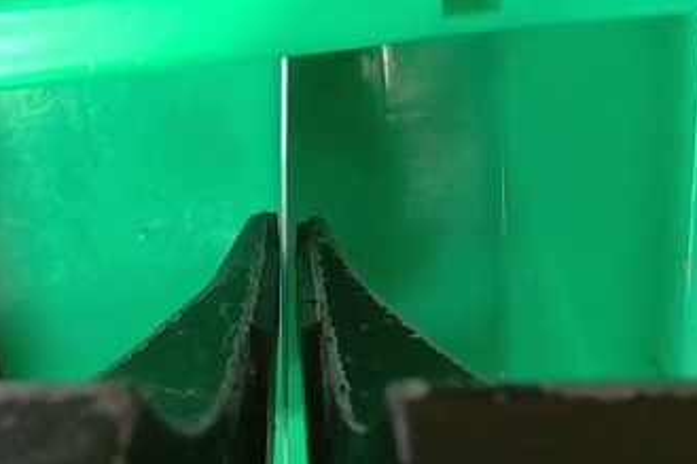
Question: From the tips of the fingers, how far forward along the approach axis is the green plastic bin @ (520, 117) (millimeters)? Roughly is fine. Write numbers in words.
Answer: twenty-seven millimetres

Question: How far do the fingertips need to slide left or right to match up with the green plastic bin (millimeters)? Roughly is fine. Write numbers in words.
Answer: forty-seven millimetres to the right

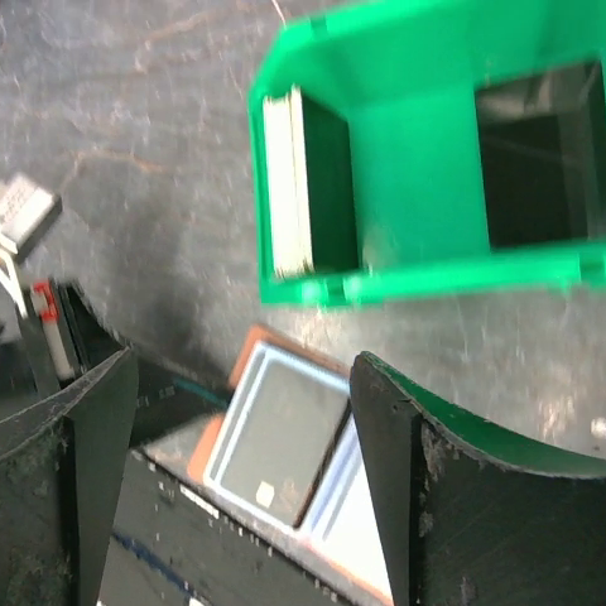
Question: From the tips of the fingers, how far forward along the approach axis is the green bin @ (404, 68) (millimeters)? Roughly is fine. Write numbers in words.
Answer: one hundred fifty-five millimetres

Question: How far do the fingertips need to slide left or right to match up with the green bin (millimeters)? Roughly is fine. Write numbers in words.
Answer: seventy-nine millimetres to the right

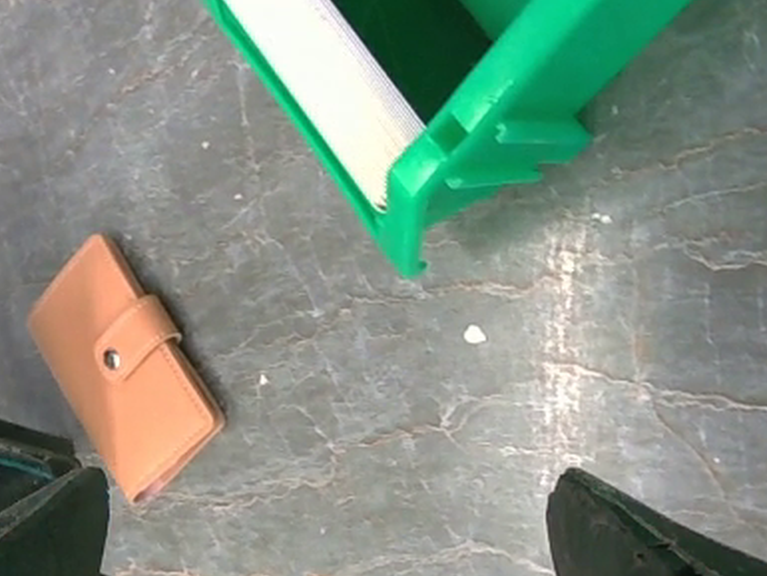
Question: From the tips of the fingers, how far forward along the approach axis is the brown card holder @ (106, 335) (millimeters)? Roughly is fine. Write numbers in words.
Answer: one hundred fifty-nine millimetres

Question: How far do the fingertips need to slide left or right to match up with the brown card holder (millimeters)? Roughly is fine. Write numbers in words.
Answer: ninety-seven millimetres to the left

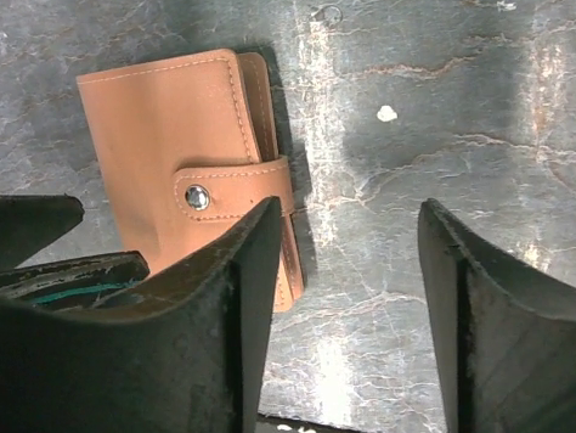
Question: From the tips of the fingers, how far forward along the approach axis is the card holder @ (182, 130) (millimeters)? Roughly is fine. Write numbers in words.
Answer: thirty-seven millimetres

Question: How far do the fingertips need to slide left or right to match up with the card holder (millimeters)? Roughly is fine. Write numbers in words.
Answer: sixty-one millimetres to the left

